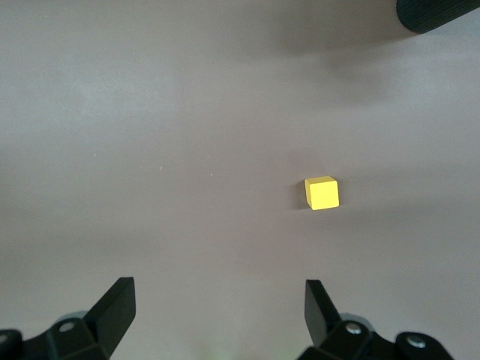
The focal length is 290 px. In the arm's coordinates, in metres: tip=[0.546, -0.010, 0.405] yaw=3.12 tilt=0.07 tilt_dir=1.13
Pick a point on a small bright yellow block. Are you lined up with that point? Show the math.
Small bright yellow block: at (320, 189)
Where the gripper would land: (239, 174)
Offset right in the image ≈ 0.145 m
Offset up in the image ≈ -0.021 m
Image right, in the arm's axes = (cos(yaw), sin(yaw)) = (cos(3.12), sin(3.12)) = (-1.000, 0.022)
Image up, in the arm's axes = (-sin(yaw), cos(yaw)) = (-0.022, -1.000)
Move = offset right × image right + offset up × image up = 0.145 × (-1.000, 0.022) + (-0.021) × (-0.022, -1.000) = (-0.145, 0.024) m
Goal = tip + move = (0.546, -0.010) + (-0.145, 0.024) = (0.401, 0.014) m
Length of the move = √((-0.145)² + 0.024²) = 0.147 m
Lined up (within 0.02 m)? 0.147 ≥ 0.02, so no
